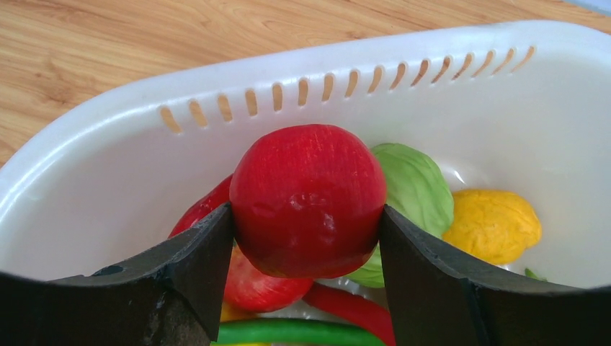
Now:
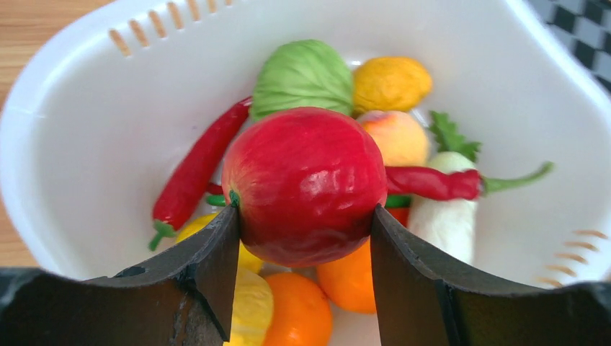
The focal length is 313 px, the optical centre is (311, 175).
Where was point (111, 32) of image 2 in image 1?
[162, 109]
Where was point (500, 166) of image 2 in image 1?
out of view
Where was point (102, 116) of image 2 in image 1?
[122, 192]
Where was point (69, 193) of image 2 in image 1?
hidden
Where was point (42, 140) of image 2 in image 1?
[23, 227]
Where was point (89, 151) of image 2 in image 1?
[90, 232]
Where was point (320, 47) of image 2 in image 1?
[419, 169]
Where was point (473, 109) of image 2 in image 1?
hidden
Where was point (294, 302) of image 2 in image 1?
out of view
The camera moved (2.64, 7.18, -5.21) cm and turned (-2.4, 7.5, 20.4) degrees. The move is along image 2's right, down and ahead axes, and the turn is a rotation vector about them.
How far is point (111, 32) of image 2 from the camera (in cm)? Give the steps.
Match in image 1: (162, 109)
Lens distortion: small
Without the rotation = (162, 109) rotated by (2.4, -7.5, -20.4) degrees = (90, 158)
Parallax in y = 158 − 32 = 126 px
Pixels from centre = 158 − 175 = -17 px
Depth = (focal length × move down − pixels from centre × move ahead) ÷ parallax = (313 × 7.18 − (-17) × (-5.21)) ÷ 126 = (2247.34 − 88.57) ÷ 126 = 2158.77 ÷ 126 = 17.1 cm
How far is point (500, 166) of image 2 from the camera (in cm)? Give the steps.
Match in image 1: out of view, so can't triangulate
Depth by eye ≈ 30.2 cm
